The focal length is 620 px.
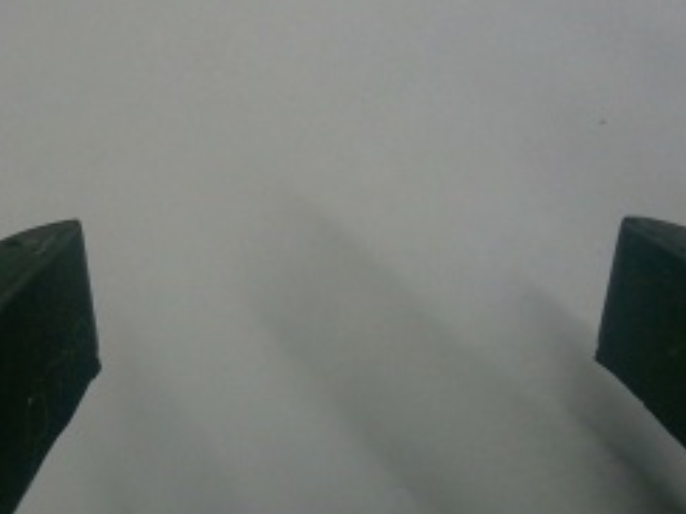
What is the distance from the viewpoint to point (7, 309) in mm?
70

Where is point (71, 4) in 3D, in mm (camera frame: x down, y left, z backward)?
(-88, 95, -208)

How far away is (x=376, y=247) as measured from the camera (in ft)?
0.457

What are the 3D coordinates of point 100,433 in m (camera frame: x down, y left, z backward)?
(0.041, 0.056, -0.137)

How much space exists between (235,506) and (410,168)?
84 mm

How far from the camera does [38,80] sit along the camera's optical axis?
0.642ft

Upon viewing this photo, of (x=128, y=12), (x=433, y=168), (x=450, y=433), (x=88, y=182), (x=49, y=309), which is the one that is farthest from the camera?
(x=128, y=12)

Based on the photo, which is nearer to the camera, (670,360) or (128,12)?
(670,360)

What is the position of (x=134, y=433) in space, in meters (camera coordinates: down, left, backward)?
(0.040, 0.047, -0.135)

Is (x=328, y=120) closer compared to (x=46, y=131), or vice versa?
(x=328, y=120)

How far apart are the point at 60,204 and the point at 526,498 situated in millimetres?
140

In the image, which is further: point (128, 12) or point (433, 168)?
point (128, 12)

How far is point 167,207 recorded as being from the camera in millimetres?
160

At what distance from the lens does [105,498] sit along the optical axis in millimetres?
130

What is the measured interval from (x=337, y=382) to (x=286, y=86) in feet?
0.274

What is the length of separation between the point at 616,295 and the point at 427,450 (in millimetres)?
46

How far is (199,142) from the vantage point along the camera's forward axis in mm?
166

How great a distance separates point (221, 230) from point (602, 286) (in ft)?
0.286

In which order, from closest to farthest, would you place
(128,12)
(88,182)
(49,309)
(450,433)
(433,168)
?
(49,309), (450,433), (433,168), (88,182), (128,12)

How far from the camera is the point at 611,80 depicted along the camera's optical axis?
0.466 ft

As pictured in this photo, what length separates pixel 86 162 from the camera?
17.4 centimetres

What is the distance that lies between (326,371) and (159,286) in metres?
0.049

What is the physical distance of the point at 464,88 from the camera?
15.1 centimetres
